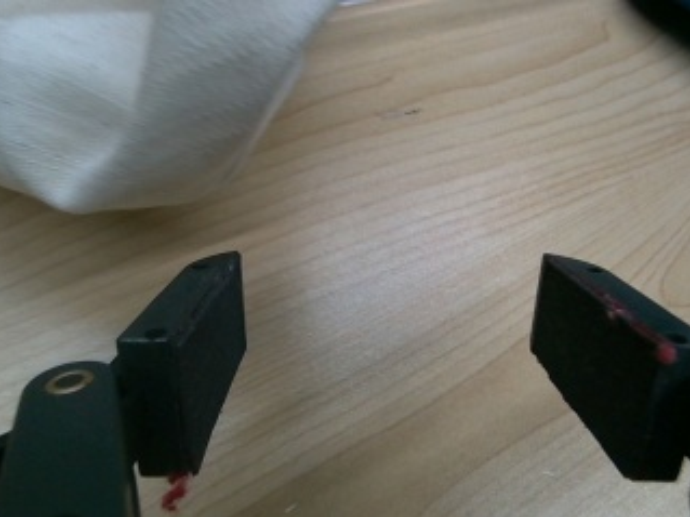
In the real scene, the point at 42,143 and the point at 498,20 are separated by 21.8 centimetres, point to point.
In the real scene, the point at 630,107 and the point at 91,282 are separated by 22.6 centimetres, point to point.
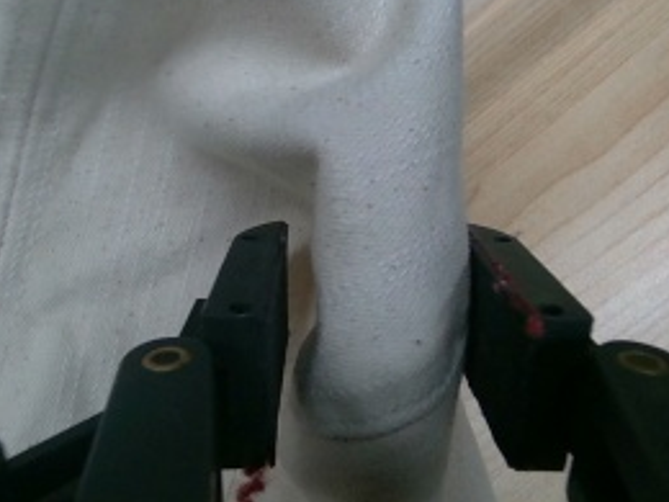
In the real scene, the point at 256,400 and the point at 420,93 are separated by 4.6 centimetres, point to point.
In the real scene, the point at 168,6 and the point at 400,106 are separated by 4.1 centimetres, point to point.
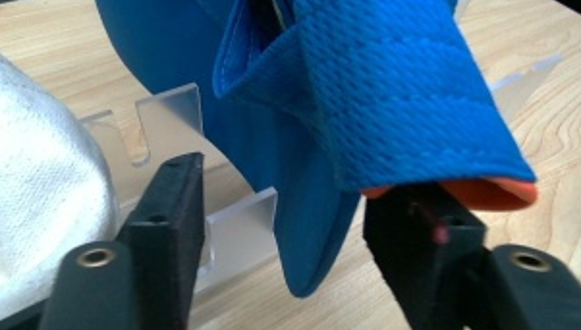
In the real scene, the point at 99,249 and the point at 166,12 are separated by 12.4 centimetres, point to point.
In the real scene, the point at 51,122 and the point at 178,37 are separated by 9.5 centimetres, point to point.
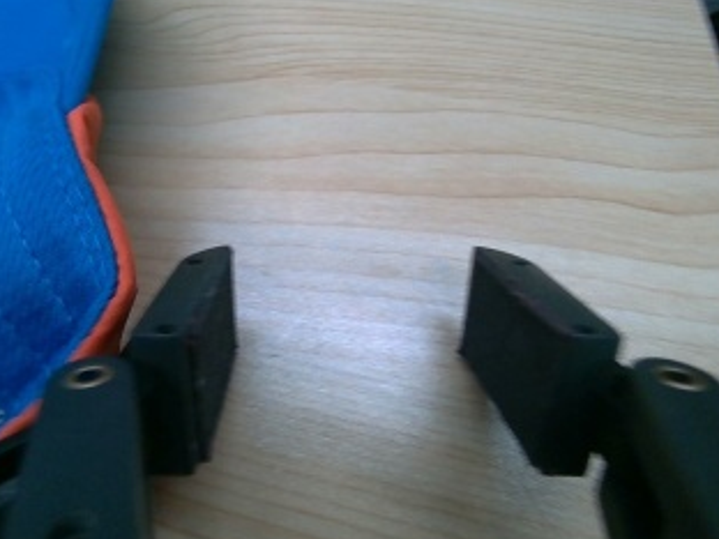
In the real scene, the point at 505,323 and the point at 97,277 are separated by 6.7 centimetres, point to point.
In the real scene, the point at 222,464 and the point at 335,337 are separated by 3.5 centimetres, point to point.
